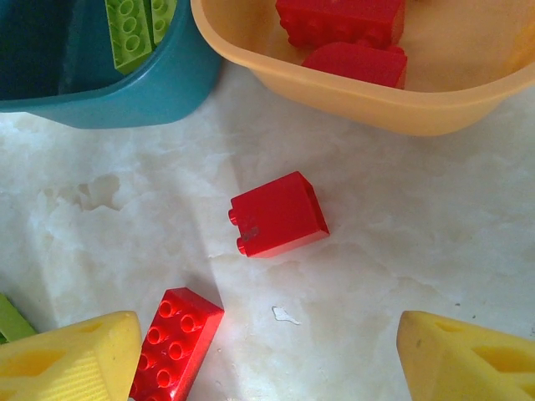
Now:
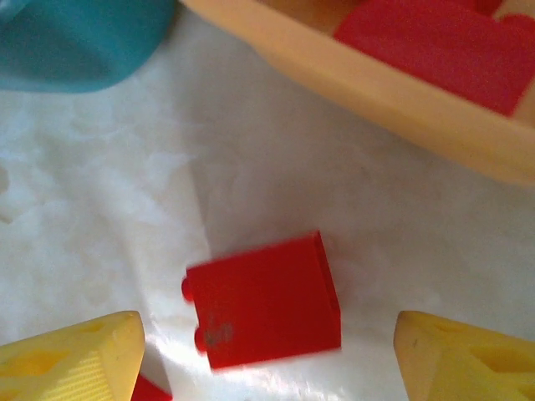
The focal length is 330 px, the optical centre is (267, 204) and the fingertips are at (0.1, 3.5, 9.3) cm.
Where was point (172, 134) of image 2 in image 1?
[219, 142]
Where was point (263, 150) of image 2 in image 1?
[274, 143]
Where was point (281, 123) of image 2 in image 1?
[284, 126]
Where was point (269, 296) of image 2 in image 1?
[277, 207]
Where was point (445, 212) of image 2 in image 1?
[388, 164]
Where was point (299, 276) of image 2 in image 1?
[294, 193]
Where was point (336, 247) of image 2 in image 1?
[324, 194]
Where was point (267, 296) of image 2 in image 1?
[276, 207]
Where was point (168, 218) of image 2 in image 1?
[218, 192]
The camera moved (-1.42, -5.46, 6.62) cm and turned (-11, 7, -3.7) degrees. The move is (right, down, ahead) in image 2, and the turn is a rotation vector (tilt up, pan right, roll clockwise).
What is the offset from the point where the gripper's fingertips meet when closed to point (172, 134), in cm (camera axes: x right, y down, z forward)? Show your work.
Match in image 1: (219, 142)
Lens distortion: small
Without the rotation = (219, 142) rotated by (11, -7, 3.7) degrees = (179, 66)
Parallax in y = 66 - 134 = -68 px
Pixels from centre = 66 - 204 = -138 px
Depth = (focal length * move down - pixels from centre * move ahead) / parallax = (330 * (-5.46) - (-138) * 6.62) / (-68) = (-1801.8 - (-913.56)) / (-68) = -888.24 / (-68) = 13.1 cm
Right of the camera = (x - centre x) * depth / focal length = (172 - 267) * 13.1 / 330 = -3.8 cm
Down from the camera = (y - centre y) * depth / focal length = (134 - 204) * 13.1 / 330 = -2.8 cm
Offset = (right, down, depth) - fingertips = (-3.8, -2.8, 13.1) - (0.1, 3.5, 9.3) = (-3.9, -6.3, 3.8) cm
Between the fingers? no
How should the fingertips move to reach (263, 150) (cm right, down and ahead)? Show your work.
Match in image 1: (274, 143)
Lens distortion: small
Without the rotation = (274, 143) rotated by (11, -7, 3.7) degrees = (239, 73)
Parallax in y = 73 - 150 = -77 px
Pixels from centre = 73 - 204 = -131 px
Depth = (focal length * move down - pixels from centre * move ahead) / parallax = (330 * (-5.46) - (-131) * 6.62) / (-77) = (-1801.8 - (-867.22)) / (-77) = -934.58 / (-77) = 12.1 cm
Right of the camera = (x - centre x) * depth / focal length = (263 - 267) * 12.1 / 330 = -0.1 cm
Down from the camera = (y - centre y) * depth / focal length = (150 - 204) * 12.1 / 330 = -2.0 cm
Offset = (right, down, depth) - fingertips = (-0.1, -2.0, 12.1) - (0.1, 3.5, 9.3) = (-0.2, -5.5, 2.8) cm
Between the fingers? no
